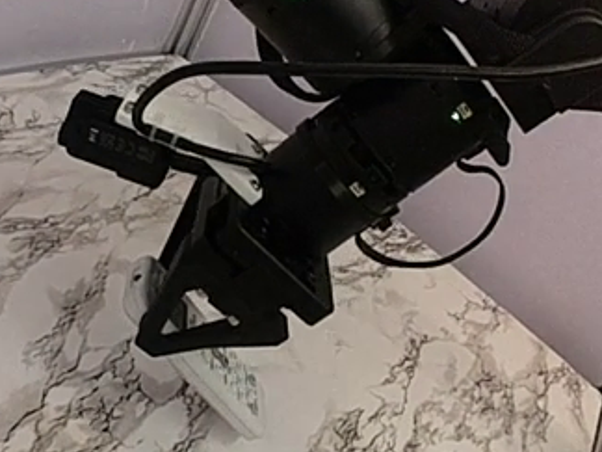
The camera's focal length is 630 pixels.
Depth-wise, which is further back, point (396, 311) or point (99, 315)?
point (396, 311)
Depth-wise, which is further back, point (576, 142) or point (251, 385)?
point (576, 142)
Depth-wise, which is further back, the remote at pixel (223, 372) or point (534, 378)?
point (534, 378)
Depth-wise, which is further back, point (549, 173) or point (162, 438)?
point (549, 173)
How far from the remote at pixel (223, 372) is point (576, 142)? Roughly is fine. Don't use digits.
nineteen inches
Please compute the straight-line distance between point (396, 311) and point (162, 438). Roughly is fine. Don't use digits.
eleven inches
